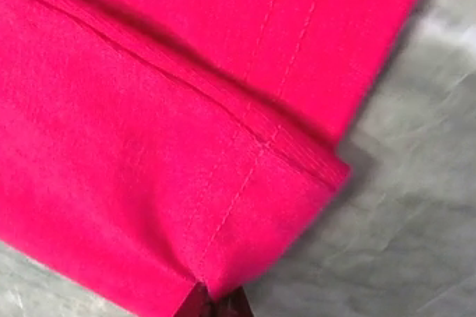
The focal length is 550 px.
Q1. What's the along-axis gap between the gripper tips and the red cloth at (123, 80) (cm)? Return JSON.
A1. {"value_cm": 1.5}

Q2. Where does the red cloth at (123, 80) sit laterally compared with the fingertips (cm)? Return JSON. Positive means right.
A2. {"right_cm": -1.9}

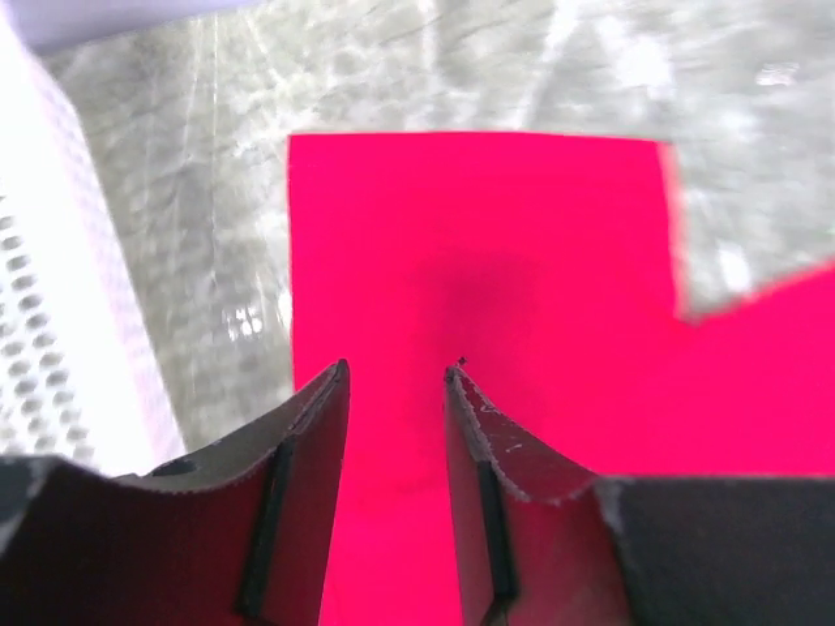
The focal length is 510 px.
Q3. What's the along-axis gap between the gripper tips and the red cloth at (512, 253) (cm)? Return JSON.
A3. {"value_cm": 10.1}

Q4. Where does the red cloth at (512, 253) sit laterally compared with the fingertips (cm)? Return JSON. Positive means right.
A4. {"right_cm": 5.1}

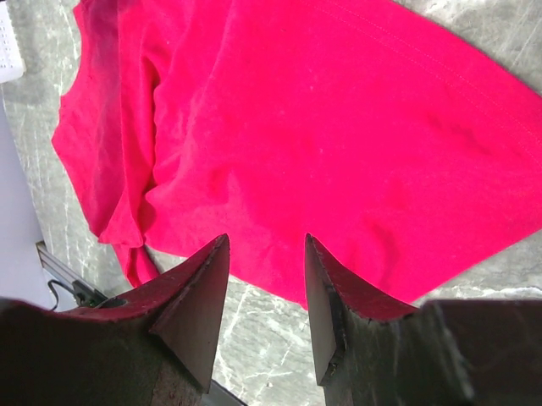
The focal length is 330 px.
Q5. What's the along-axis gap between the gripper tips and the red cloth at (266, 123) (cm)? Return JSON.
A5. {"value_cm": 13.7}

